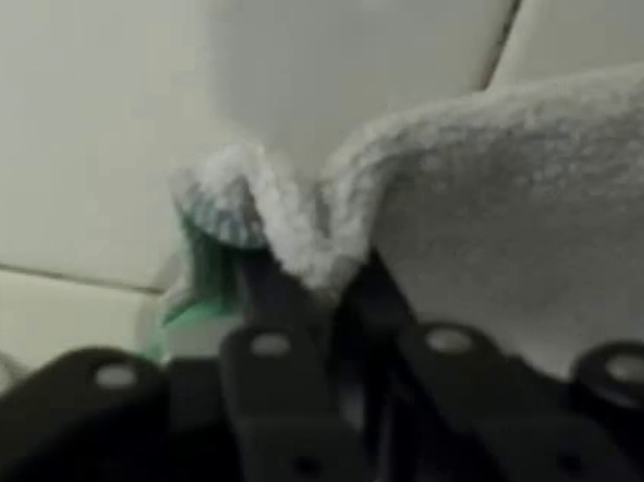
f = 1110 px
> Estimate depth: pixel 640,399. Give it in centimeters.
12.5 cm
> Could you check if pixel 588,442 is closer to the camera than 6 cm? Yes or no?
no
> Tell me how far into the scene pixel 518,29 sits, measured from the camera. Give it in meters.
0.208 m
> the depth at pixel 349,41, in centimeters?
20.7 cm
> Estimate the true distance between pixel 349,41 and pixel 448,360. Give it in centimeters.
9.2 cm
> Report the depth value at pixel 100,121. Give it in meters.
0.214 m
